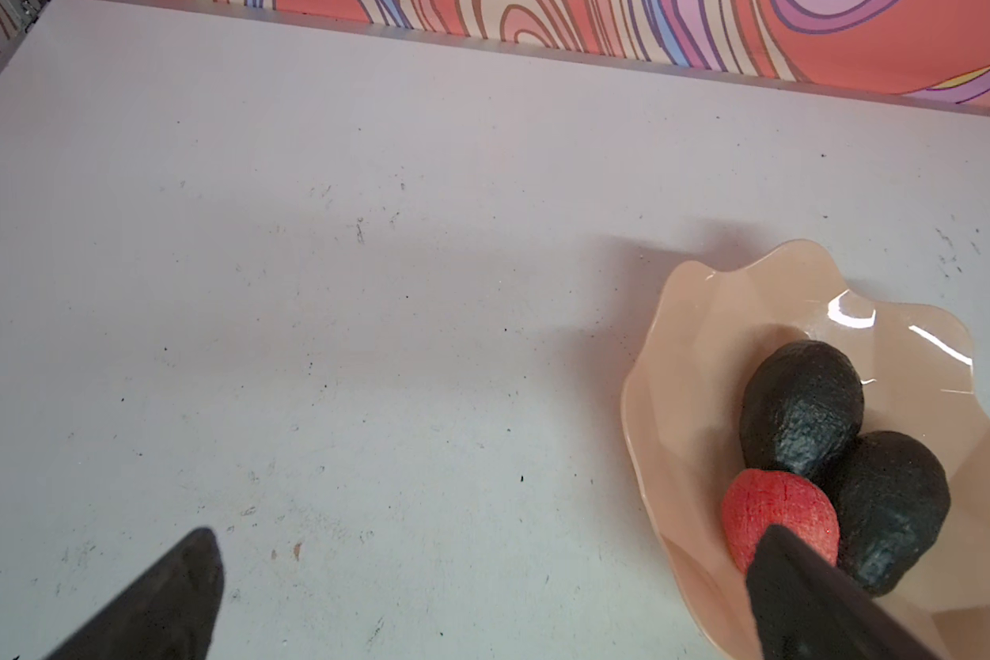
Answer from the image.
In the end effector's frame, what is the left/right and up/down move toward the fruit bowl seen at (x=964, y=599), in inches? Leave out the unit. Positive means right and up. 11, -8
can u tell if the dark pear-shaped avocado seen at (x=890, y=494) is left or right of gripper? right
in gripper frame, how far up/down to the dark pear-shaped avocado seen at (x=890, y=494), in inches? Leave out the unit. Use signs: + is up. -6
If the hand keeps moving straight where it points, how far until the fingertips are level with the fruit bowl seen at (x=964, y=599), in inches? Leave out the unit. 5
